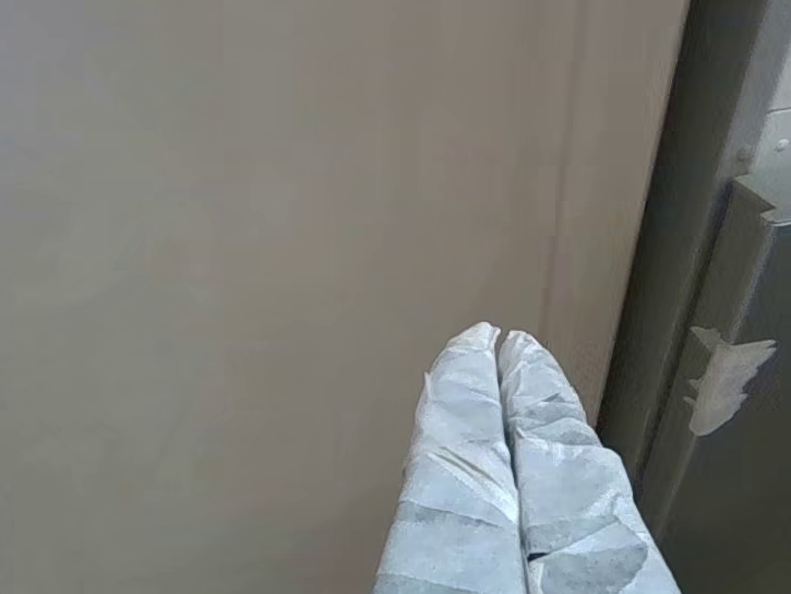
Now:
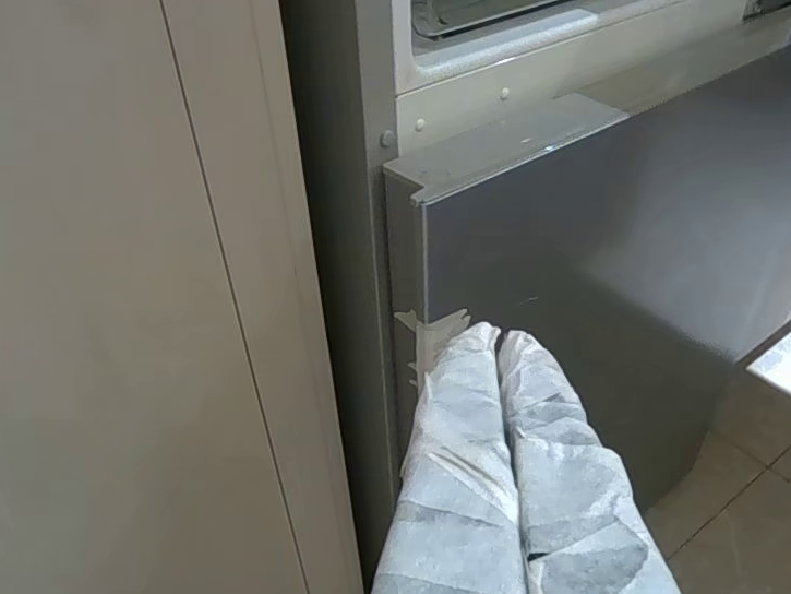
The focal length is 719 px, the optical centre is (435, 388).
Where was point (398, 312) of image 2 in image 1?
[697, 327]
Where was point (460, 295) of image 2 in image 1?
[773, 325]
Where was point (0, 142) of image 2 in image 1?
[416, 93]
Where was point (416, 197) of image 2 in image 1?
[766, 216]
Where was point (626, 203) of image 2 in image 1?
out of view
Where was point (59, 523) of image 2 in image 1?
[340, 437]
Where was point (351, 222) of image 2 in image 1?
[679, 228]
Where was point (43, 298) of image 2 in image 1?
[398, 237]
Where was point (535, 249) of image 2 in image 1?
out of view
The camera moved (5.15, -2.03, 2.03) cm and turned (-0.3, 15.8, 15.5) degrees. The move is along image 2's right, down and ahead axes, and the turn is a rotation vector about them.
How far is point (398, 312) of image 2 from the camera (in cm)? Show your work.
In image 1: (697, 327)
Lens distortion: small
With the camera's turn undone = (697, 327) rotated by (0.3, -15.8, -15.5) degrees = (466, 288)
Shift in x = 466 - 398 = 68 px
Pixels from centre = 466 - 435 = 31 px
Depth = (focal length * move right - pixels from centre * move ahead) / shift = (719 * 5.15 - 31 * 2.03) / 68 = (3702.85 - 62.93) / 68 = 3639.92 / 68 = 53.5 cm
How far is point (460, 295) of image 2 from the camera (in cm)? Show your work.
In image 1: (773, 325)
Lens distortion: small
With the camera's turn undone = (773, 325) rotated by (0.3, -15.8, -15.5) degrees = (530, 271)
Shift in x = 530 - 460 = 70 px
Pixels from centre = 530 - 435 = 95 px
Depth = (focal length * move right - pixels from centre * move ahead) / shift = (719 * 5.15 - 95 * 2.03) / 70 = (3702.85 - 192.85) / 70 = 3510 / 70 = 50.1 cm
